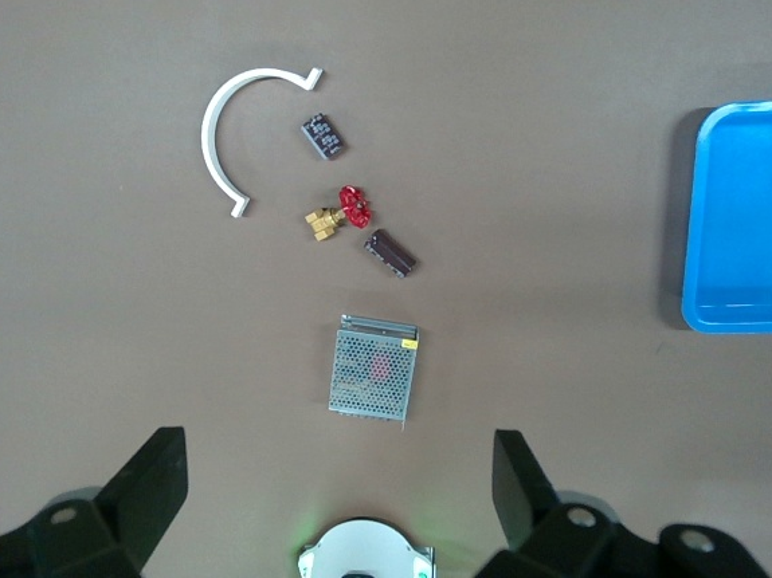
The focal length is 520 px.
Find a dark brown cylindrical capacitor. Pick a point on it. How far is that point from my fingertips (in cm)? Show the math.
Where the fingertips would meet: pixel (339, 458), depth ≈ 16.4 cm
Dark brown cylindrical capacitor: pixel (392, 254), depth ≈ 62.7 cm
Forward = object depth - fingertip depth = 62.7 - 16.4 = 46.3 cm
Right of the fingertips ≈ 3.5 cm
Down from the fingertips ≈ -7.2 cm
Straight-line distance = √(forward² + right² + down²) = √(46.3² + 3.5² + (-7.2)²) = 47.0 cm
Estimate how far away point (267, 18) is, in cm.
59.4
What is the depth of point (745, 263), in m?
0.617
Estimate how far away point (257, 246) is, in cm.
65.6
